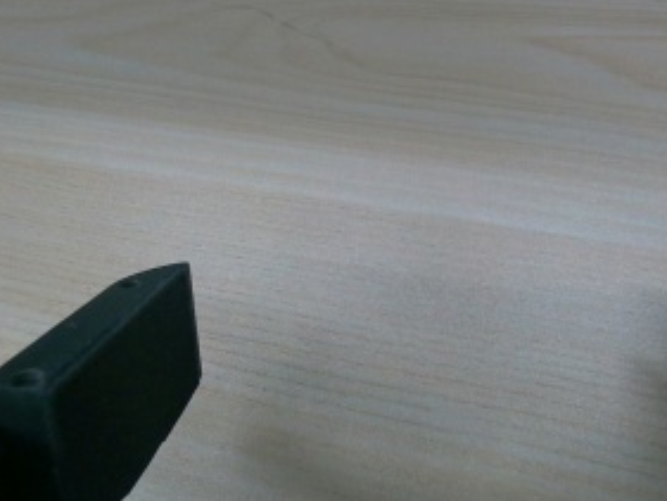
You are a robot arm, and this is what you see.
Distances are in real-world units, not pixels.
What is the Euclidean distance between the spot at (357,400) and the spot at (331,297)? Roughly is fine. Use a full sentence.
Measured point to point, the spot at (357,400) and the spot at (331,297) are 3 centimetres apart.
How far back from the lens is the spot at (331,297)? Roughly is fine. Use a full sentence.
The z-distance from the camera to the spot at (331,297) is 16 centimetres.
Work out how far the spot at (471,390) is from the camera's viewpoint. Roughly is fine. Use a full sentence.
In camera coordinates, the spot at (471,390) has a depth of 13 centimetres.
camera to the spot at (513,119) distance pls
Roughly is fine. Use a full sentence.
The camera sees the spot at (513,119) at a depth of 18 centimetres.
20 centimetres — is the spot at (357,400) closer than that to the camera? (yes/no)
yes
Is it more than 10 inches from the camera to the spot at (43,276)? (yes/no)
no
